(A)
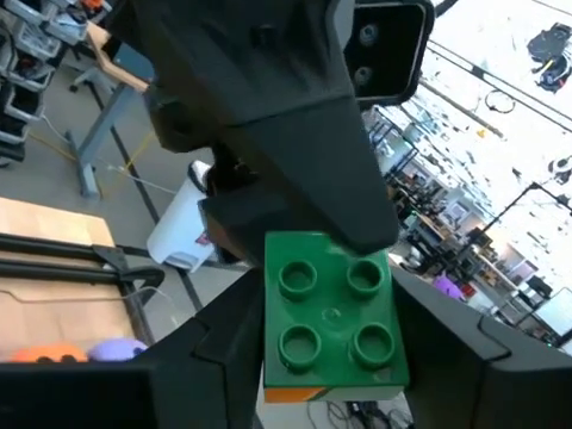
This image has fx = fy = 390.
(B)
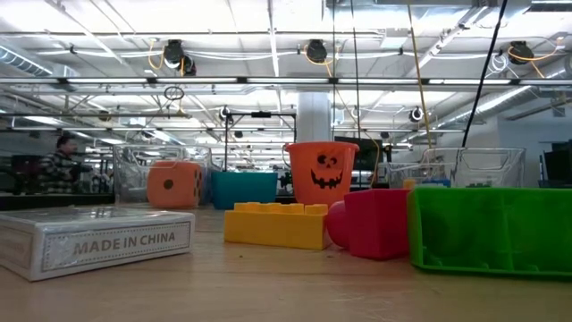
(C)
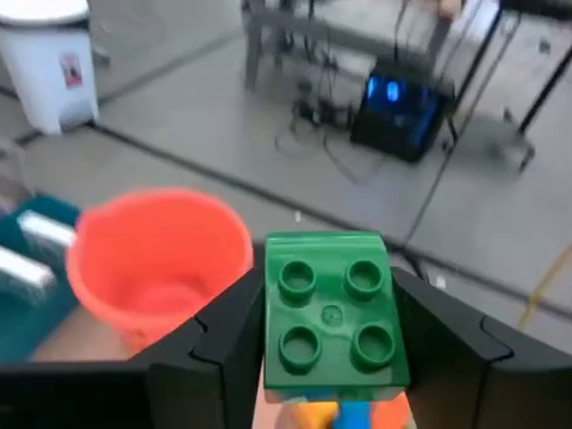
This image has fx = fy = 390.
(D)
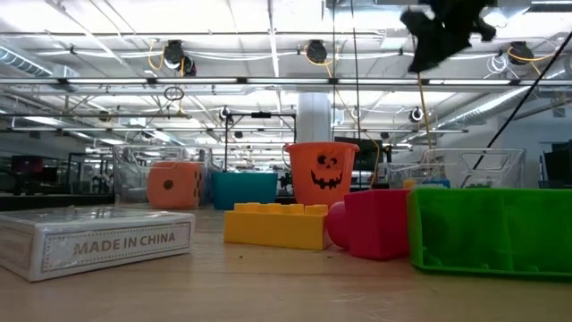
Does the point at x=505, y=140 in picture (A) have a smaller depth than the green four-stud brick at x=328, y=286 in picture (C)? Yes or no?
no
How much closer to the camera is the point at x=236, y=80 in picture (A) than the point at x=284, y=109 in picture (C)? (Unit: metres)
2.61 m
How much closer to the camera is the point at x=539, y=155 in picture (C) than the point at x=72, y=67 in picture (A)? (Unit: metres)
0.90 m
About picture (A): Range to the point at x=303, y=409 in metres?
2.17 m
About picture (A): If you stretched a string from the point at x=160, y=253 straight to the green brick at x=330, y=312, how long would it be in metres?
2.34 m
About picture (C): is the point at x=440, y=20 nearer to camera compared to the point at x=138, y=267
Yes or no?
no
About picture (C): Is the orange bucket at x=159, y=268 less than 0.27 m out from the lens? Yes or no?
no
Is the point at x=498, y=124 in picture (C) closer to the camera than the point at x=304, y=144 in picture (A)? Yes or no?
no
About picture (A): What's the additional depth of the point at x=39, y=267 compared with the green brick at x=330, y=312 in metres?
0.50 m
